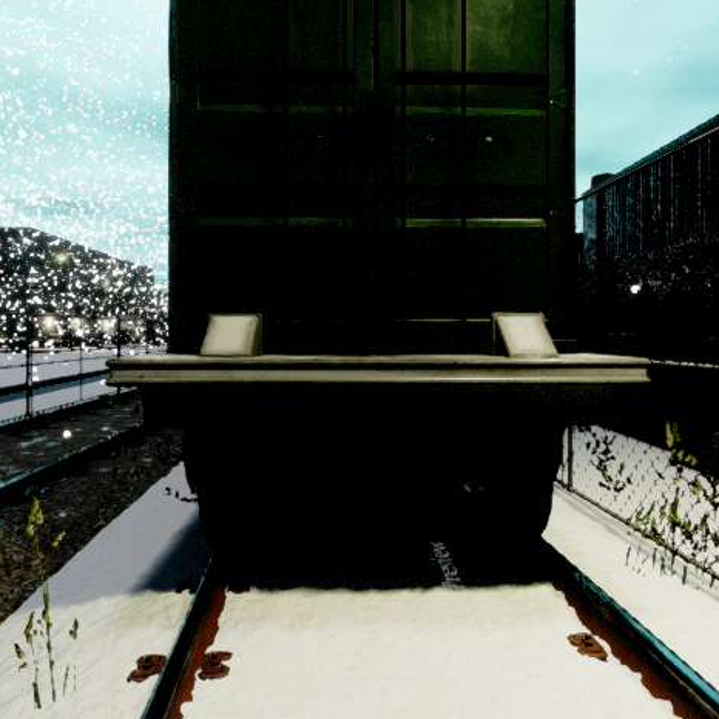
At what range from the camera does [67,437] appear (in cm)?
766

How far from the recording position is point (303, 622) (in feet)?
8.95

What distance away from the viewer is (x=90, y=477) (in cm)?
547

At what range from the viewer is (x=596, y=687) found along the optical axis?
7.35 feet

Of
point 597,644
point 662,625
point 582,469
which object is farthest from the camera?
point 582,469

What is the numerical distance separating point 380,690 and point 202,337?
2.08 meters

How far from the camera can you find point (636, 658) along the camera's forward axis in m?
2.36

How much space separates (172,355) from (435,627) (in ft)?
6.96

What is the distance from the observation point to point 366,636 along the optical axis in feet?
8.59

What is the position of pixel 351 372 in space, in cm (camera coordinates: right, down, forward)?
(-5, 6, 264)

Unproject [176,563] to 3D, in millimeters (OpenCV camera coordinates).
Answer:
(-1202, 1328, 3319)

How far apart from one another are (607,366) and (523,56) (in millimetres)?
2026

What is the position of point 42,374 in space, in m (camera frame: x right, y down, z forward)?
(-12.58, 0.51, 19.52)

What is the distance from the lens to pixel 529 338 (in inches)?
111

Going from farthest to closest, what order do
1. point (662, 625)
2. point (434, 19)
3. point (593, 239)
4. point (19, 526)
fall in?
point (593, 239) > point (19, 526) > point (434, 19) > point (662, 625)

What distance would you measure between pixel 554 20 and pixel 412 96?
3.35 feet

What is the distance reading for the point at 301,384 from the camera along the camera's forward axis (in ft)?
8.60

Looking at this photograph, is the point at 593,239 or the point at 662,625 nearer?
the point at 662,625

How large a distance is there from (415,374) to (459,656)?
136 cm

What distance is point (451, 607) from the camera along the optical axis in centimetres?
291

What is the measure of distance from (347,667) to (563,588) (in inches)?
54.8

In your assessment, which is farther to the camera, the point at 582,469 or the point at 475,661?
the point at 582,469

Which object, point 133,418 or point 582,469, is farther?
point 133,418
